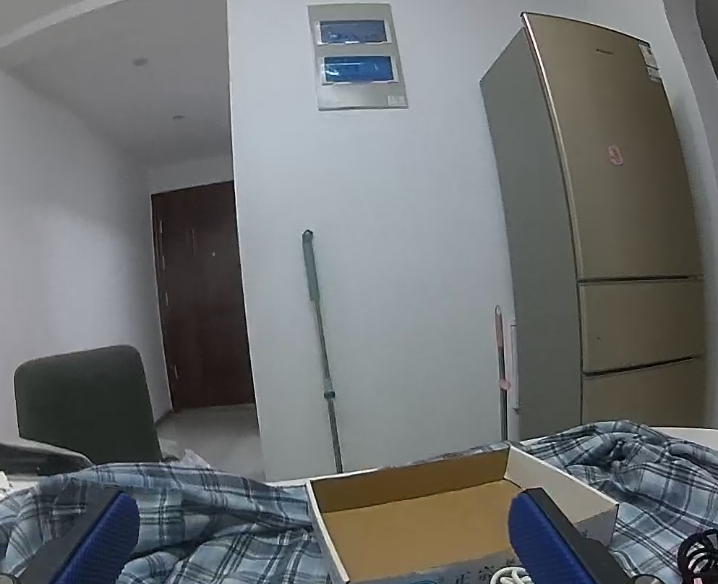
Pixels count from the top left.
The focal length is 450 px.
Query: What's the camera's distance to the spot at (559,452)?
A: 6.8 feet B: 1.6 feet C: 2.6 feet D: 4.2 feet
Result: B
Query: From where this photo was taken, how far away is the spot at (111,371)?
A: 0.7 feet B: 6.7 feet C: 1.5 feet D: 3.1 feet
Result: D
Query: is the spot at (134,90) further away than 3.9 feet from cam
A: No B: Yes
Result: B
